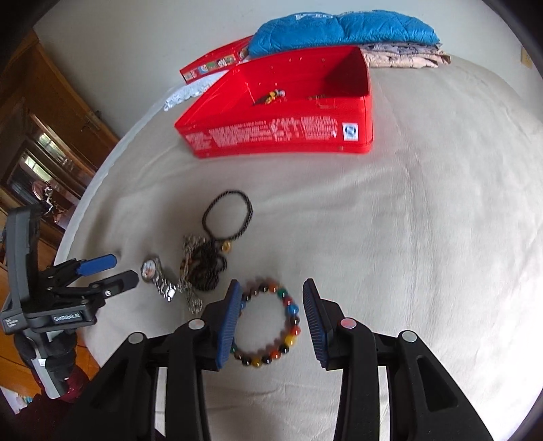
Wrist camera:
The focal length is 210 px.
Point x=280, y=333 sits 0.143 m from the camera.
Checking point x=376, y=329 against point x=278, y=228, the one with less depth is point x=376, y=329.
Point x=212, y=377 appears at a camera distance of 0.139 m.
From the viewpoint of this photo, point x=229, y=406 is 0.122 m away.
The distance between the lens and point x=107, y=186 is 0.414 m.
